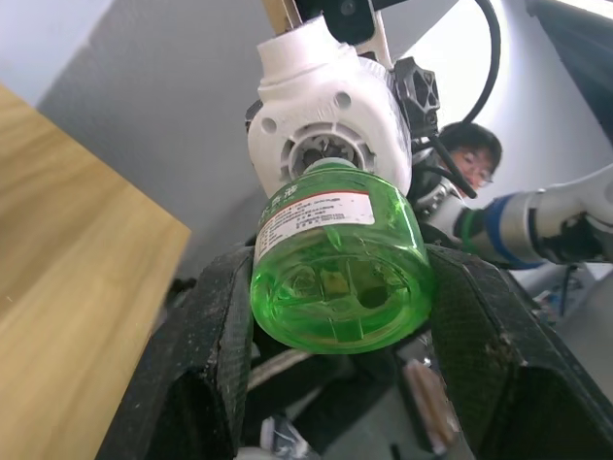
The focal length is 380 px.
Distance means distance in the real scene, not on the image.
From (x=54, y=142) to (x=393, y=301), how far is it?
52.6cm

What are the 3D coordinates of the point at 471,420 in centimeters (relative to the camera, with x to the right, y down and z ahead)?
(3.0, 3.5, 7.0)

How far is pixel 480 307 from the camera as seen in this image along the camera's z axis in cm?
6.6

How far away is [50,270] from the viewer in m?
0.327

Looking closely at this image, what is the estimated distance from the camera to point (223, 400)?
62 millimetres

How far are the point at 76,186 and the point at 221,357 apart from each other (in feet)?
1.510

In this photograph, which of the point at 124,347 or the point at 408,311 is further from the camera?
the point at 124,347

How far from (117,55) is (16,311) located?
1.813ft

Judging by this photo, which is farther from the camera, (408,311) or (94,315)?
(94,315)

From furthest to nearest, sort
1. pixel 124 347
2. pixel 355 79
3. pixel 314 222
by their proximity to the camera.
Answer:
pixel 124 347
pixel 355 79
pixel 314 222

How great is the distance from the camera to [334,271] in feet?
0.283

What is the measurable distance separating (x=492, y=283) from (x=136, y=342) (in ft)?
1.121

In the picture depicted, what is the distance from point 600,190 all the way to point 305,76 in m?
0.230

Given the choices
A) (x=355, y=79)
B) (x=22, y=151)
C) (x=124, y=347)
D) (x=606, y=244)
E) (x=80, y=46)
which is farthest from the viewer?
(x=80, y=46)

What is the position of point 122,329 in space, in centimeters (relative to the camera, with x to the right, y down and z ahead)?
(-16.5, 8.9, 34.1)

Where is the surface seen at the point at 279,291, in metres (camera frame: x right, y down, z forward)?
(-0.006, 0.014, 0.090)

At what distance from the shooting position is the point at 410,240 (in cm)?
8.4

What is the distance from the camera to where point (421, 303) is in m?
0.089

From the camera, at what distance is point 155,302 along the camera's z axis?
1.308 ft

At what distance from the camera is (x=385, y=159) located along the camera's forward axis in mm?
132

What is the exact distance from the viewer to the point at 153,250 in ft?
1.511

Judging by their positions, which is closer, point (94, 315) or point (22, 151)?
point (94, 315)

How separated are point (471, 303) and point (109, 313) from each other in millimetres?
348
